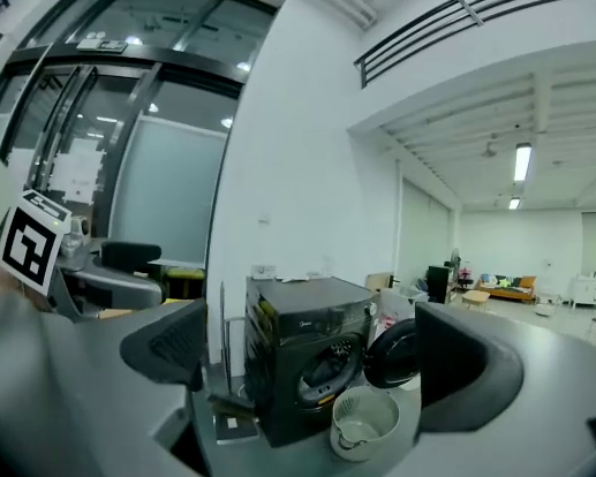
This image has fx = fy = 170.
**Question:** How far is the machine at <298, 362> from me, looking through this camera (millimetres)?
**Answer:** Its depth is about 622 millimetres.

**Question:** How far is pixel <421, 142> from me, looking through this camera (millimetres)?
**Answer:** Its depth is about 1947 millimetres.

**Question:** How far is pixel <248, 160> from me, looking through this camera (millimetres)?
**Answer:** Its depth is about 1255 millimetres.

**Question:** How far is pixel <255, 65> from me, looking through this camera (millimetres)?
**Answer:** Its depth is about 1148 millimetres.

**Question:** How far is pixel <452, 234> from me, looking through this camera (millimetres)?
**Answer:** Its depth is about 4002 millimetres.

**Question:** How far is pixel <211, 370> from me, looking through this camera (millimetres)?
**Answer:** Its depth is about 1129 millimetres.

